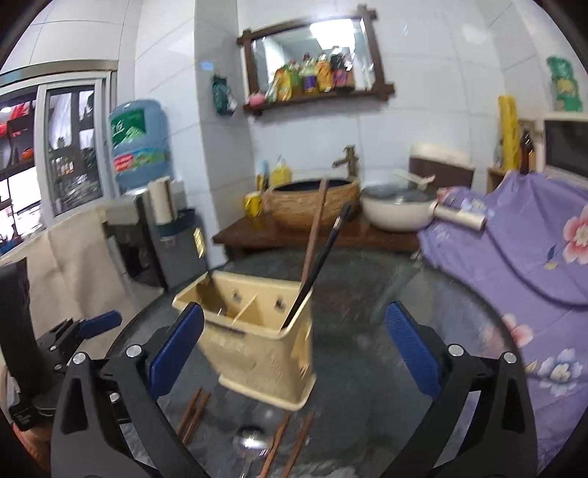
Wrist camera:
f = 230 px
Question: What's the depth to the surface at (195, 207)? [inches]
Answer: Approximately 38.0 in.

Question: If I'm looking through this camera, how far away is the surface at (262, 181)? [inches]
Answer: Approximately 46.2 in.

Question: I'm wondering how far the surface at (195, 207) is from the surface at (359, 391). [inches]
Answer: Approximately 38.0 in.

Question: how far the surface at (337, 400) from the surface at (288, 293)
[inches]
Answer: Approximately 6.4 in.

Question: Estimate the distance that separates the surface at (233, 180) and the surface at (278, 237). [inches]
Answer: Approximately 17.4 in.

